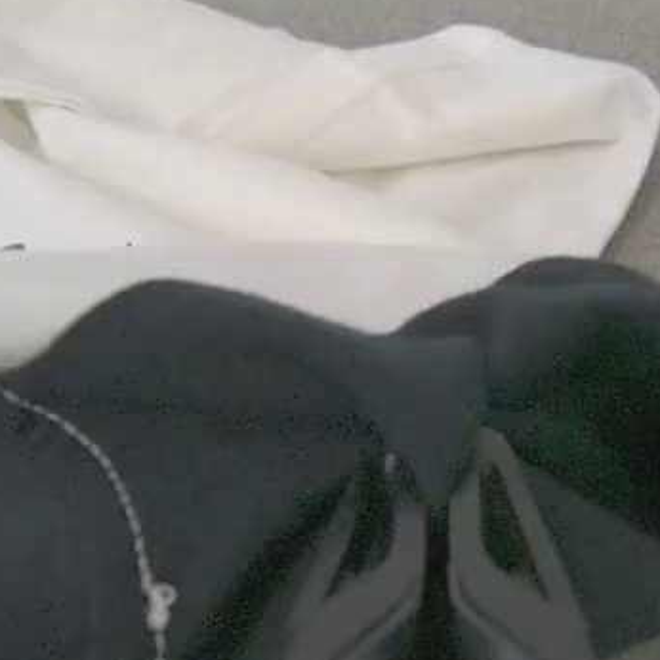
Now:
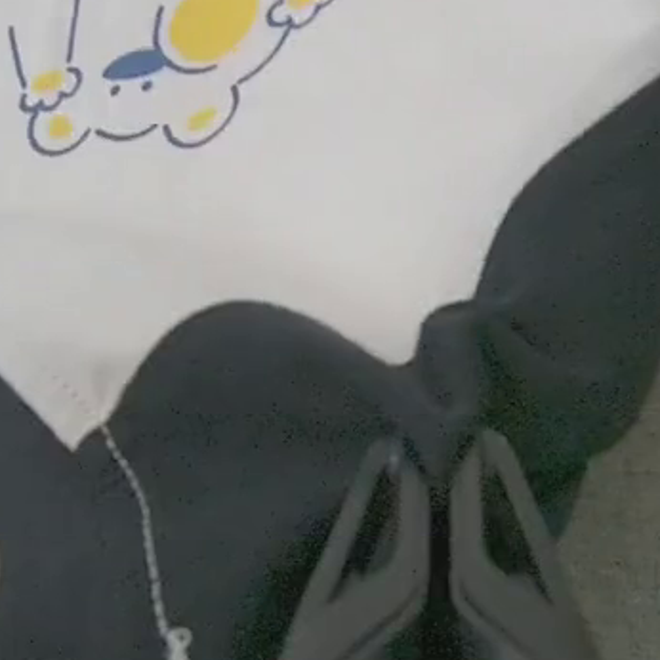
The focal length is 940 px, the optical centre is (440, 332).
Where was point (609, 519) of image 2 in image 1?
out of view
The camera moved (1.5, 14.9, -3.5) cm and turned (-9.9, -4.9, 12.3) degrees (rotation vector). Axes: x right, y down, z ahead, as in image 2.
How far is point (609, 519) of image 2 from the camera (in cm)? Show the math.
Same point in image 1: out of view, so can't triangulate
Depth by eye: about 16.8 cm
